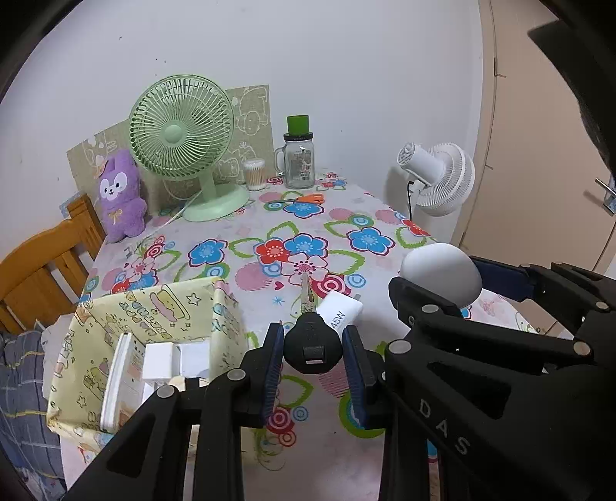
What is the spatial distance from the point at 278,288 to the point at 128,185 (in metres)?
0.463

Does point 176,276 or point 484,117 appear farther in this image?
point 484,117

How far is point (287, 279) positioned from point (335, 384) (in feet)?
0.550

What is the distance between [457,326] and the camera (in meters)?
0.064

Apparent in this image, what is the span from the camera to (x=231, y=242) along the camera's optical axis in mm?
418

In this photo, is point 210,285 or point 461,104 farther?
point 461,104

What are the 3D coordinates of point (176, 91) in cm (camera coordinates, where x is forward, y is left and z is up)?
(27.2, 23.2, 30.8)

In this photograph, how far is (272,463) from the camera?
162 mm

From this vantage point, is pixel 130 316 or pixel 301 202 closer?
pixel 130 316

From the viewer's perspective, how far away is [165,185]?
534 millimetres

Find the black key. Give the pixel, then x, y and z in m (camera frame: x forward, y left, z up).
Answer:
(312,345), at (0.119, -0.001, -0.039)

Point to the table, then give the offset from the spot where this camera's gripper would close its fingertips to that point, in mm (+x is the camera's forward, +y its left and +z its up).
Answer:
[239,278], offset (215, 106, 22)

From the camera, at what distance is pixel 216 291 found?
192 millimetres

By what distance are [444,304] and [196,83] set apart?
45.9 centimetres

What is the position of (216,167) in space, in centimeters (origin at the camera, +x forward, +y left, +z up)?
(57.9, 26.0, 28.4)

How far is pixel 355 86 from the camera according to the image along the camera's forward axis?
575 mm

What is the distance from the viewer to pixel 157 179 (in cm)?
51.3

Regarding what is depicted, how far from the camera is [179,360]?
0.752 feet

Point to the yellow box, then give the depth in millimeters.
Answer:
[153, 308], 204 millimeters
